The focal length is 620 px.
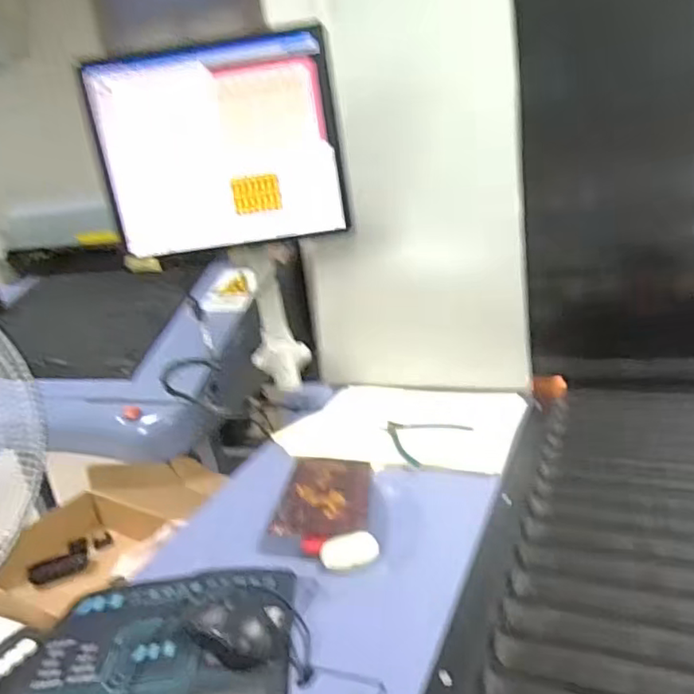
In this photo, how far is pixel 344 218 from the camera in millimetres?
973

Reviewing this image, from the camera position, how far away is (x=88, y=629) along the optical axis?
62.1cm

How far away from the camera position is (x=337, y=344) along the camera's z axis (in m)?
1.108

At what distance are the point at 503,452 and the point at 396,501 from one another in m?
0.175

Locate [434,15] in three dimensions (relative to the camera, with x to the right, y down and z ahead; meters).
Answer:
(0.150, -0.565, 1.070)

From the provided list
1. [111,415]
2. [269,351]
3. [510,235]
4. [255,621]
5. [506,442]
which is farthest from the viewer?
[111,415]

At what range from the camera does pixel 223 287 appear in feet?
6.169

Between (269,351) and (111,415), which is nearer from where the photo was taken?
(269,351)

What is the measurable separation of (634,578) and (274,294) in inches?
27.46

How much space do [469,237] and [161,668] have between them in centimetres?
73.3

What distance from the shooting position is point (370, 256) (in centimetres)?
101.6

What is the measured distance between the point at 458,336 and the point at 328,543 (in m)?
0.447

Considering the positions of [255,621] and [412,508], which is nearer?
[255,621]

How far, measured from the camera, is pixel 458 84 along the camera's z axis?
1017mm

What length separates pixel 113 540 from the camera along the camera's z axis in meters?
1.289

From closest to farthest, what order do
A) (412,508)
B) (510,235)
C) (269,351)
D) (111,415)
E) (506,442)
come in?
(412,508), (506,442), (510,235), (269,351), (111,415)

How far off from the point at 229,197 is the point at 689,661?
83.3 centimetres

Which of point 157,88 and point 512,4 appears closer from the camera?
point 157,88

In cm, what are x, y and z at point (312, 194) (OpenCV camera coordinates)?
(-5.3, -23.5, 96.5)

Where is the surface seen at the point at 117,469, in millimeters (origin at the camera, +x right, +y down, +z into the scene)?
(-534, 287, 1444)

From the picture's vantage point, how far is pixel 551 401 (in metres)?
1.009

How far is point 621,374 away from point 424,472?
1.402 ft

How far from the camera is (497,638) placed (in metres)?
0.544
